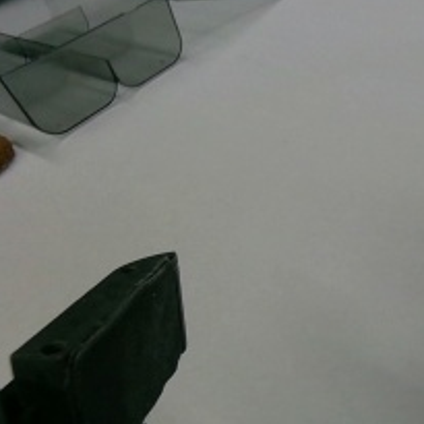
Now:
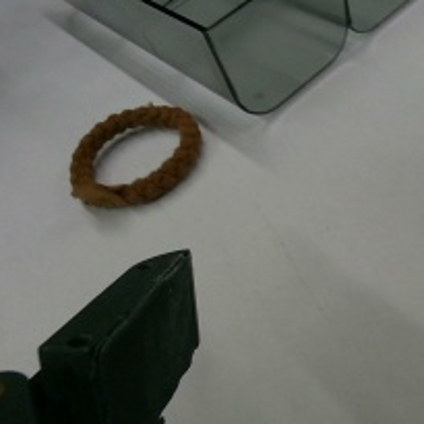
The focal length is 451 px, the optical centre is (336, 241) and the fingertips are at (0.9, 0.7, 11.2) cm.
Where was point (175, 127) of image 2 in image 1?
out of view
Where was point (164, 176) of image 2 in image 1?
out of view
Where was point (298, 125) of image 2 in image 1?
[84, 140]
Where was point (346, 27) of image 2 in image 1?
[116, 83]
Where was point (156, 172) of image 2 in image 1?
out of view
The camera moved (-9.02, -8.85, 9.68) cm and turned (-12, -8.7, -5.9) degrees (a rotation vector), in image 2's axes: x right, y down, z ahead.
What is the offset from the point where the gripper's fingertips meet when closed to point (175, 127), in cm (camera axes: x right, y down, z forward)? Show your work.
Match in image 1: out of view, so can't triangulate
Depth by eye: about 18.6 cm
Right of the camera = (x - centre x) * depth / focal length = (175 - 336) * 18.6 / 451 = -6.6 cm
Down from the camera = (y - centre y) * depth / focal length = (127 - 241) * 18.6 / 451 = -4.7 cm
Offset = (right, down, depth) - fingertips = (-6.6, -4.7, 18.6) - (0.9, 0.7, 11.2) = (-7.5, -5.4, 7.4) cm
If I closed now, would that point be between the fingertips? no
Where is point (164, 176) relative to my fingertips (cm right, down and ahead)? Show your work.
Match in image 1: out of view, so can't triangulate
Depth by eye: about 16.5 cm
Right of the camera = (x - centre x) * depth / focal length = (164 - 336) * 16.5 / 451 = -6.3 cm
Down from the camera = (y - centre y) * depth / focal length = (176 - 241) * 16.5 / 451 = -2.4 cm
Offset = (right, down, depth) - fingertips = (-6.3, -2.4, 16.5) - (0.9, 0.7, 11.2) = (-7.2, -3.1, 5.3) cm
If I closed now, would that point be between the fingertips? no
